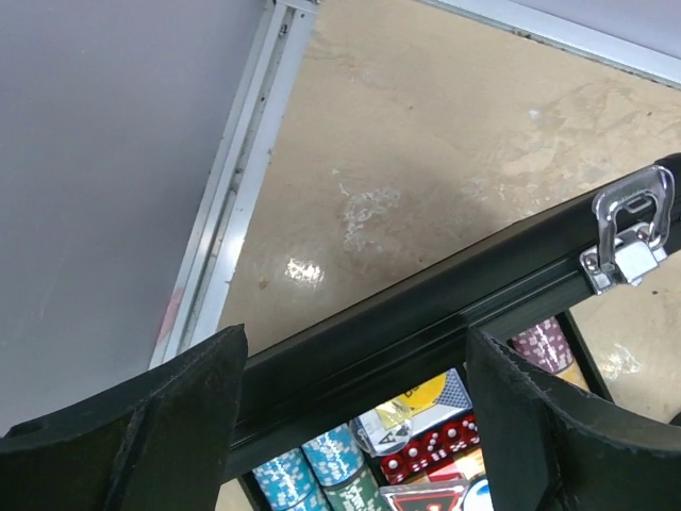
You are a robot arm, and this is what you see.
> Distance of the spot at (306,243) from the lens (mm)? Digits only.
398
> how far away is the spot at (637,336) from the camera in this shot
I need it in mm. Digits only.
381
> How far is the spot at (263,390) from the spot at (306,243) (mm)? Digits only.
252
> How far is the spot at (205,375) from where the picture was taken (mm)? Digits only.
112
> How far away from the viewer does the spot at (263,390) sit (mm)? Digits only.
152
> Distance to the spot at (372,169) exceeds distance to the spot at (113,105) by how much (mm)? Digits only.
119
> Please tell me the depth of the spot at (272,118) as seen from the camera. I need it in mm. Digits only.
406
